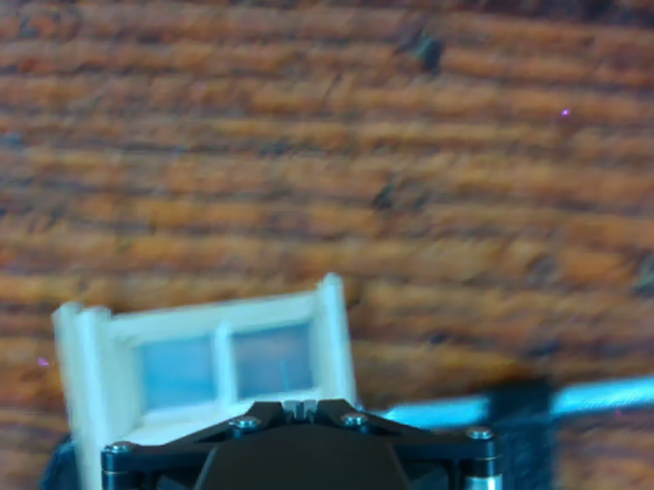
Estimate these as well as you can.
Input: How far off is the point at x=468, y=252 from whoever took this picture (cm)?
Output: 34.6 cm
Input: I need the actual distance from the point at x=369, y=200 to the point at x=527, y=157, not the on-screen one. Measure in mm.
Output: 89 mm
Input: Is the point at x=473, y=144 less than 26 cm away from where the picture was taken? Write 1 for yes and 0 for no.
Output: 0
